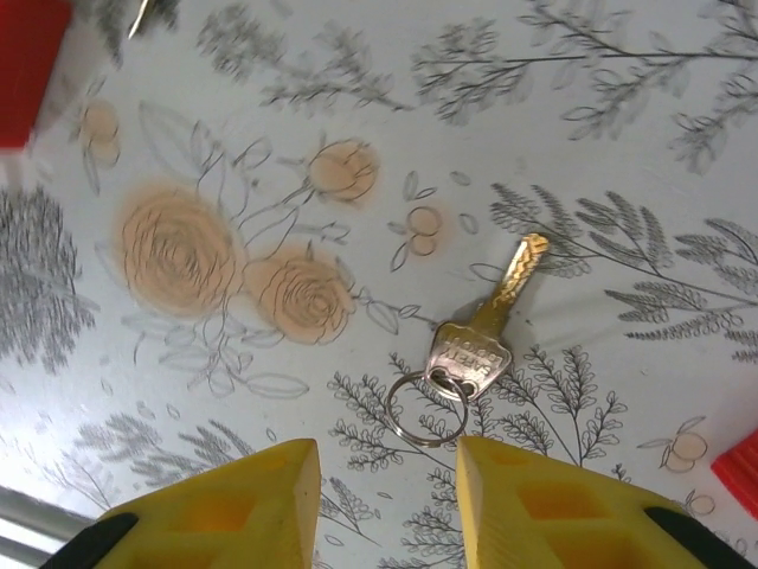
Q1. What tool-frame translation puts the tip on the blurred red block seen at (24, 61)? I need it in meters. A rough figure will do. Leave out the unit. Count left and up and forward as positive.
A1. [0.10, 0.07, 0.07]

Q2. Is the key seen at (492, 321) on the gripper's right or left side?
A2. right

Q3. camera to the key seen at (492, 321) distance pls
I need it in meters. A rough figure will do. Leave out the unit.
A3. 0.13

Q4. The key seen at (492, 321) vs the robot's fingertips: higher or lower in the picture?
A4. higher

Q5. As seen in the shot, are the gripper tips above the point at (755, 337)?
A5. no

